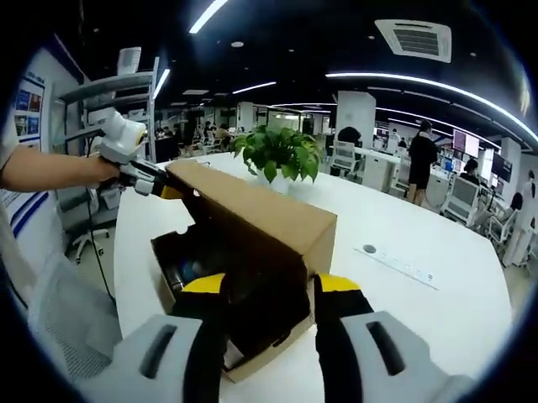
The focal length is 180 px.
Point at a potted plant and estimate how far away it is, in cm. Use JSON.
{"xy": [282, 155], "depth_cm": 63.3}
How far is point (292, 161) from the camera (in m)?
0.64
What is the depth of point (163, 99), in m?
4.89
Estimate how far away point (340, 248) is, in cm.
43.8
